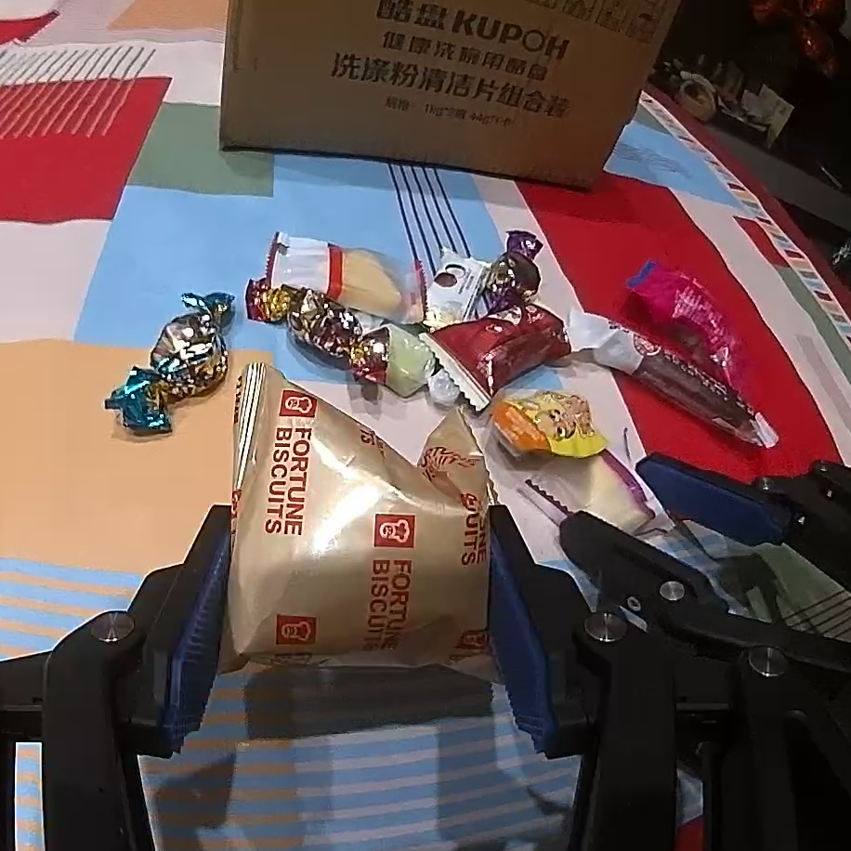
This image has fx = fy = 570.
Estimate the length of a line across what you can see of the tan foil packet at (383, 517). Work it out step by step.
Actual size ≈ 4.7 cm
Edges: (232, 516), (486, 519)
Apparent size = √((486 - 232)² + (519 - 516)²) = 254 px
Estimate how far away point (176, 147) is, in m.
0.277
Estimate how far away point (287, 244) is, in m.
0.227
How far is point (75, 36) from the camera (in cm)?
38.3
